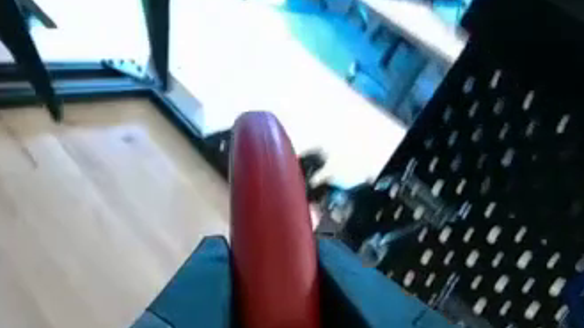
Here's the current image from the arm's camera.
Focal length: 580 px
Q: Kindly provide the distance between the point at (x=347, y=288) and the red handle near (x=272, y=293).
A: 11 millimeters
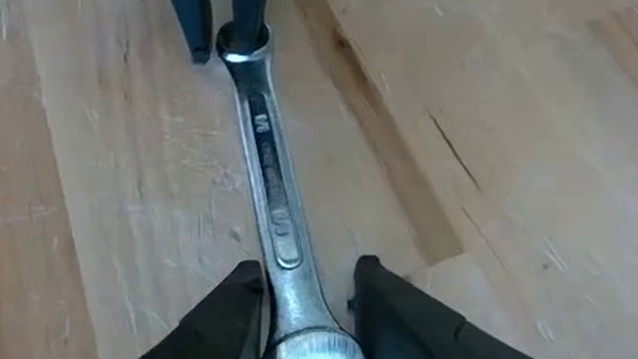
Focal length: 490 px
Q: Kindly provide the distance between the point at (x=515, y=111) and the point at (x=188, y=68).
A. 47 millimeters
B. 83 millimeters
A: B
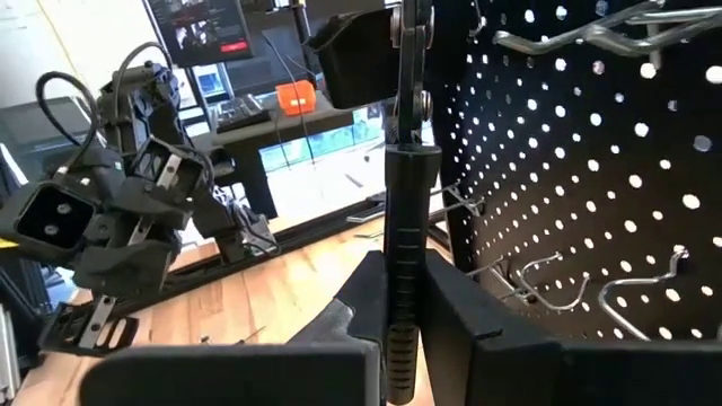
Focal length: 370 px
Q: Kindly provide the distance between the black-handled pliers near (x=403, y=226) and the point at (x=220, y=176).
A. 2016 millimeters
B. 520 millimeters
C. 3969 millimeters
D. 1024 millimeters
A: D
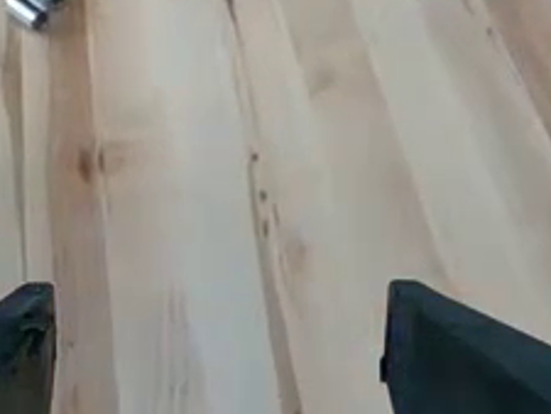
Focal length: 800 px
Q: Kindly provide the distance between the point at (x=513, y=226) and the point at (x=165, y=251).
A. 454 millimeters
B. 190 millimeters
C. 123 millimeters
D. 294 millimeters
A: B
